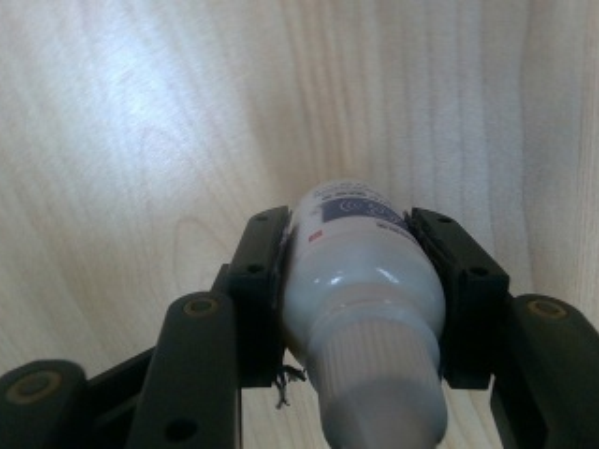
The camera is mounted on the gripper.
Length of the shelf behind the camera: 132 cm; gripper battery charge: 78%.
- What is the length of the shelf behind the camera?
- 132 cm
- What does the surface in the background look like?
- It is a pale surface with a light wood-grain pattern.
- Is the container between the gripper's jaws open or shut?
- It is shut, with its ridged cap on.
- Between the small white bottle at (360,281) and the surface at (186,199), what's closest to the camera?
- The small white bottle at (360,281).
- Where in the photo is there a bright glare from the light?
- There is a bright, bluish-white glare on the surface towards the upper left.
- Quick one: depth of the surface at (365,204)?
- 3.5 in.
